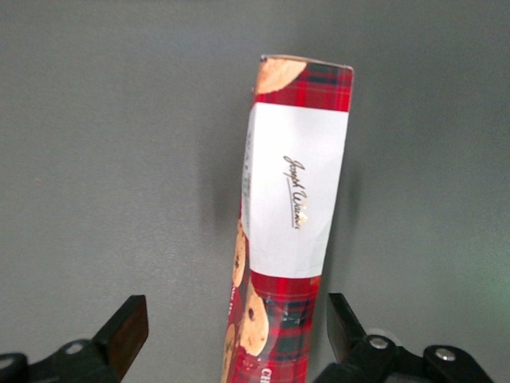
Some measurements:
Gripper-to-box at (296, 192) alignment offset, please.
29 millimeters right / 57 millimeters up.
